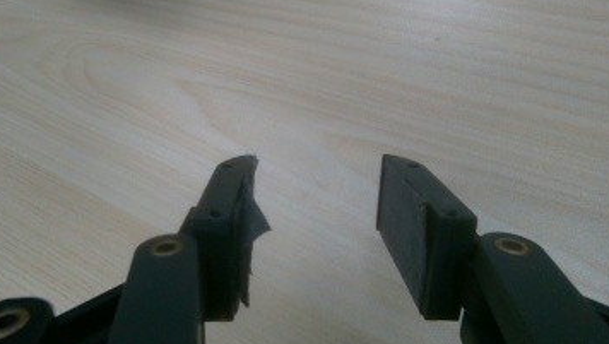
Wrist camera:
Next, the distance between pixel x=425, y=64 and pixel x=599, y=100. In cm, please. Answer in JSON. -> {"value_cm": 6.3}
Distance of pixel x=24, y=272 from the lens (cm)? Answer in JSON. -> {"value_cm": 16.2}
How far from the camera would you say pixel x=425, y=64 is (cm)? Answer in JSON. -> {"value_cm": 16.1}
